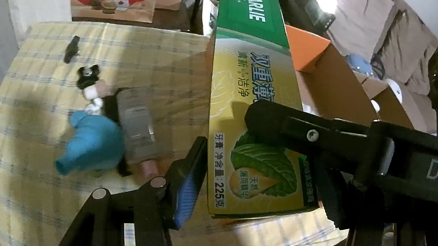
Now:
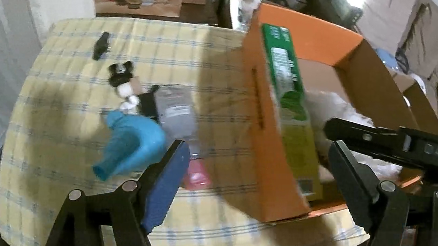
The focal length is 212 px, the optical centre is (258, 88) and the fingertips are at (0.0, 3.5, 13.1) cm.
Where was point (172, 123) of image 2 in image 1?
[131, 123]
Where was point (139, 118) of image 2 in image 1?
[100, 118]
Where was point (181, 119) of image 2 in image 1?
[140, 121]
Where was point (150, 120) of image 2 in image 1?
[110, 121]
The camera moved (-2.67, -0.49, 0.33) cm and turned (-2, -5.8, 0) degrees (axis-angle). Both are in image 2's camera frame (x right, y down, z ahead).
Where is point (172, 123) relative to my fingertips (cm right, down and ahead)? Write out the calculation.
Match in image 1: (131, 123)
Lens distortion: too large to triangulate
Depth ≈ 21.3 cm
Right of the camera ≈ -9.2 cm
Down from the camera ≈ 3.7 cm
From the fingertips = (right, down, depth) − fingertips = (-9.2, 3.7, 21.3) − (0.0, 3.5, 13.1) = (-9.2, 0.2, 8.2) cm
If I closed now, would that point be between the fingertips? no
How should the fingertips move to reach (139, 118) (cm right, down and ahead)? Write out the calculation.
Match in image 1: (100, 118)
Lens distortion: too large to triangulate
Depth ≈ 17.7 cm
Right of the camera ≈ -11.2 cm
Down from the camera ≈ 2.8 cm
From the fingertips = (right, down, depth) − fingertips = (-11.2, 2.8, 17.7) − (0.0, 3.5, 13.1) = (-11.2, -0.7, 4.6) cm
If I closed now, would that point be between the fingertips? no
